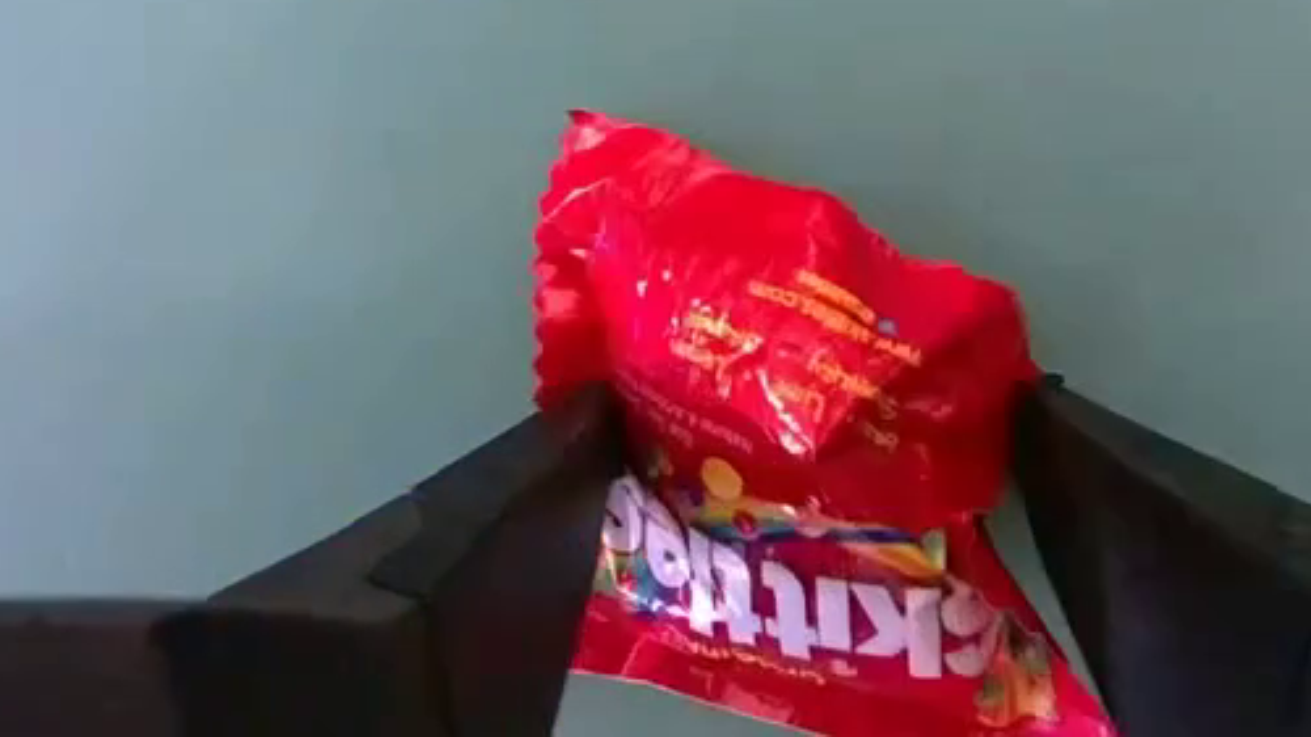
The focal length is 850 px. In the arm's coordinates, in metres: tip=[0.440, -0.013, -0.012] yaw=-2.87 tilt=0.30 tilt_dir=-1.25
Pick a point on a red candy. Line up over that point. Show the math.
Red candy: pixel (785, 360)
Where the gripper would land: (817, 422)
Gap right in the picture ≈ -0.005 m
Gap up in the picture ≈ 0.013 m
Picture right, in the arm's axes = (cos(yaw), sin(yaw)) = (cos(-2.87), sin(-2.87)) = (-0.963, -0.268)
Picture up, in the arm's axes = (-sin(yaw), cos(yaw)) = (0.268, -0.963)
Move = gap right × picture right + gap up × picture up = -0.005 × (-0.963, -0.268) + 0.013 × (0.268, -0.963) = (0.008, -0.011) m
New position = tip + move = (0.440, -0.013) + (0.008, -0.011) = (0.448, -0.024) m
Distance to move = √(0.008² + (-0.011)²) = 0.014 m
Already lined up (within 0.02 m)? 0.014 < 0.02, so yes
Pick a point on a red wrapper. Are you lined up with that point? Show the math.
Red wrapper: pixel (641, 447)
Where the gripper would land: (817, 422)
Gap right in the picture ≈ -0.020 m
Gap up in the picture ≈ 0.002 m
Picture right, in the arm's axes = (cos(yaw), sin(yaw)) = (cos(-2.87), sin(-2.87)) = (-0.963, -0.268)
Picture up, in the arm's axes = (-sin(yaw), cos(yaw)) = (0.268, -0.963)
Move = gap right × picture right + gap up × picture up = -0.020 × (-0.963, -0.268) + 0.002 × (0.268, -0.963) = (0.020, 0.003) m
New position = tip + move = (0.440, -0.013) + (0.020, 0.003) = (0.460, -0.010) m
Distance to move = √(0.020² + 0.003²) = 0.02022 m
Lined up (within 0.02 m)? 0.02022 ≥ 0.02, so no
